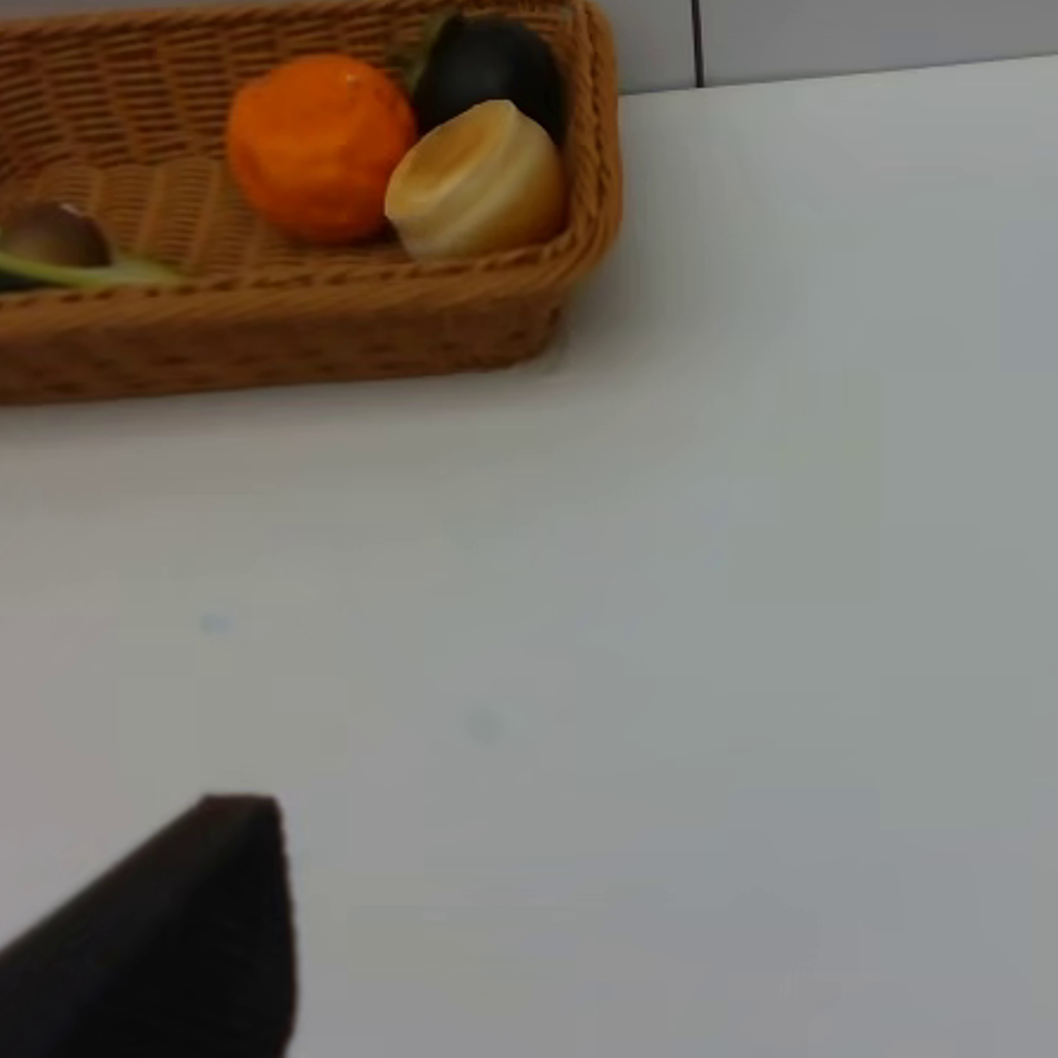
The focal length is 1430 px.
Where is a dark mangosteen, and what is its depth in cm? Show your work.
Location: (495, 67)
Opposite edges: (407, 69), (563, 82)
Span in the image = √((563 - 407)² + (82 - 69)²) = 157 px
True span ≈ 6.4 cm
Distance from the camera = focal length × true span / span in the image = 1430 × 6.4 / 157 = 58.3 cm
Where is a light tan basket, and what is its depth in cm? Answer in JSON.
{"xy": [279, 322], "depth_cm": 48.2}
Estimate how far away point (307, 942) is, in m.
0.389
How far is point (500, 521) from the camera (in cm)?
48.5
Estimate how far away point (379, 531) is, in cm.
48.5
